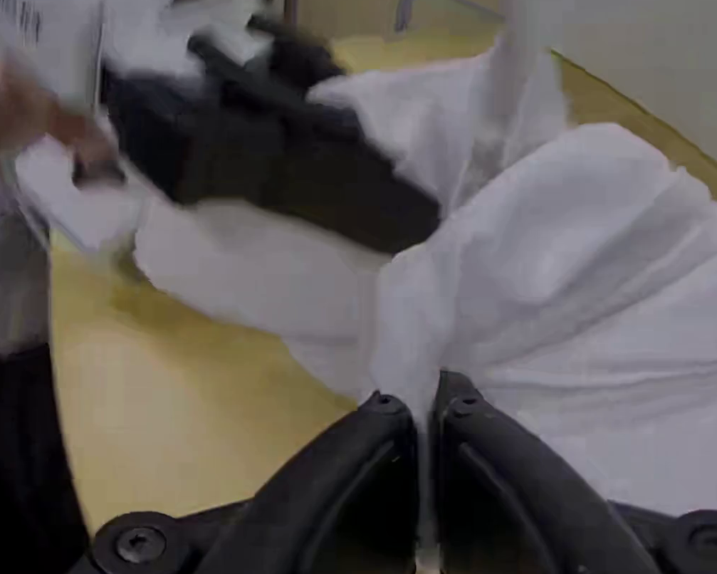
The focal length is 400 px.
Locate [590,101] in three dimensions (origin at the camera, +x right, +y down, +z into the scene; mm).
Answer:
(340, -266, 483)

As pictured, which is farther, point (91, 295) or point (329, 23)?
point (329, 23)

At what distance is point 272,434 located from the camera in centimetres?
20.5

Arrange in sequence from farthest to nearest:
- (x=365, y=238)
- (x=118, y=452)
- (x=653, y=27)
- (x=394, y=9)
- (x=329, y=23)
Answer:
(x=329, y=23)
(x=394, y=9)
(x=653, y=27)
(x=118, y=452)
(x=365, y=238)

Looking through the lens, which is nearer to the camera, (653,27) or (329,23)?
(653,27)

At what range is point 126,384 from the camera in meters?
0.212

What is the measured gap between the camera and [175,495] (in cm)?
18.1

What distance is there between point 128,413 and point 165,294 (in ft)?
0.261

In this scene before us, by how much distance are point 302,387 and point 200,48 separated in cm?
17.3

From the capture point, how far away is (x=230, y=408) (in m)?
0.212

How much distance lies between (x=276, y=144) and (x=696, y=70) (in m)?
0.633

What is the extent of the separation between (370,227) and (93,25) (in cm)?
11.7

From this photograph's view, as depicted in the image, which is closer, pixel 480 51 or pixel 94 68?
pixel 94 68

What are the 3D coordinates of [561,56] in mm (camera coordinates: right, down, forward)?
(362, -410, 582)

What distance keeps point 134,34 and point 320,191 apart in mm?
81

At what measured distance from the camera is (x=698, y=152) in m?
0.435

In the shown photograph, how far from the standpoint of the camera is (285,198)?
134mm

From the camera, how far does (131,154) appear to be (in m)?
0.105

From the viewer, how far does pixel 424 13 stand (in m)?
0.867

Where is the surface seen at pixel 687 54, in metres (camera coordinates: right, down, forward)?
(0.478, -0.323, 0.383)

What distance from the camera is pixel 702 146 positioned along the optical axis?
426 mm

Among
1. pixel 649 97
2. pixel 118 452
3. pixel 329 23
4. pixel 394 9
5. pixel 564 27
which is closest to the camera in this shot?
pixel 118 452
